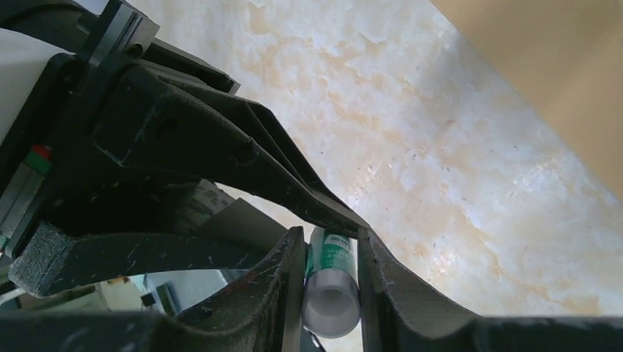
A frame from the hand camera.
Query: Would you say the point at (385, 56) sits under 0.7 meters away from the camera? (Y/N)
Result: Y
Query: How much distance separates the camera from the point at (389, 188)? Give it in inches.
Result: About 12.3 inches from the camera.
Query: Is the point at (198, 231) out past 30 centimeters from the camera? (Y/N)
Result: N
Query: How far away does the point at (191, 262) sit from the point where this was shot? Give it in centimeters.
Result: Looks like 14.9 centimeters.
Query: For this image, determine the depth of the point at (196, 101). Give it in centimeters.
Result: The camera is 11.1 centimeters from the point at (196, 101).
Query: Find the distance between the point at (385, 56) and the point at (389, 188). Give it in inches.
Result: About 3.9 inches, straight-line.
